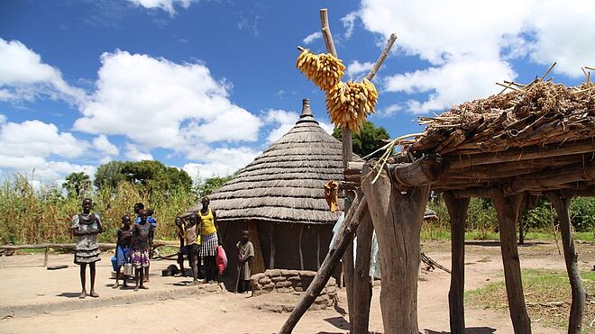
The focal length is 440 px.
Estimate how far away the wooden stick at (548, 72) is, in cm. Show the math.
Endpoints: (556, 61), (541, 80)
Real span ≈ 18.2 cm
Apparent span = √((556 − 541)² + (80 − 61)²) = 24 px
Depth = focal length × real span / apparent span = 440 × 18.2 / 24 = 333.7 cm
